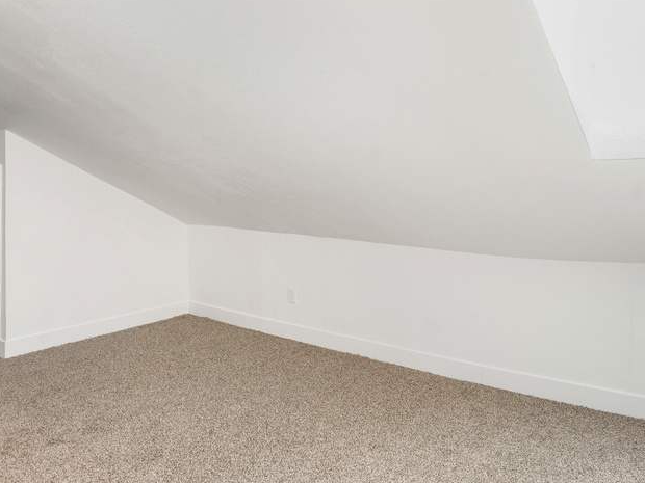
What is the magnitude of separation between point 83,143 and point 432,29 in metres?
2.68

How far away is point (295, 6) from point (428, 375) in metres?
2.33

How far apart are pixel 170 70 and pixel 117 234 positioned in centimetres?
242

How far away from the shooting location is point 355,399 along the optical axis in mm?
2941

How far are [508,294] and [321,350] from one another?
1375 mm

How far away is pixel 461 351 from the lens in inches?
125

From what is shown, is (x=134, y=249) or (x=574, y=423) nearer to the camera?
(x=574, y=423)

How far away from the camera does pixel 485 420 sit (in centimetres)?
263

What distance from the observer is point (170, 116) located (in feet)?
8.67

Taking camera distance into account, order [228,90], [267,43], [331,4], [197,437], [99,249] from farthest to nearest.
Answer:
[99,249], [197,437], [228,90], [267,43], [331,4]

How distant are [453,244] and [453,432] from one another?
3.28 ft

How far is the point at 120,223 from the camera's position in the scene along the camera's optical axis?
434 cm

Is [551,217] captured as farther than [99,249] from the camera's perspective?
No

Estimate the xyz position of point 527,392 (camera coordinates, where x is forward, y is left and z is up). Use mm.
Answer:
(2907, -1100, -799)

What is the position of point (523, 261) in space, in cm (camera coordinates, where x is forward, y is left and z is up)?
(287, -108, -10)

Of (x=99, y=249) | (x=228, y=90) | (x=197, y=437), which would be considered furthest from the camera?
(x=99, y=249)

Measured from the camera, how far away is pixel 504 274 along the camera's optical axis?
2947 millimetres

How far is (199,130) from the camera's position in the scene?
268 centimetres

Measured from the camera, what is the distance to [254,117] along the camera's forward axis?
2.34 m

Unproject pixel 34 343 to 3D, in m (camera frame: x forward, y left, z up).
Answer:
(3.92, 1.93, -0.68)

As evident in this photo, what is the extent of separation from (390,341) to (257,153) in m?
1.53

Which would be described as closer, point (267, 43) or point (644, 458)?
point (267, 43)

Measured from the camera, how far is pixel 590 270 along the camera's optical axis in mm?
2651
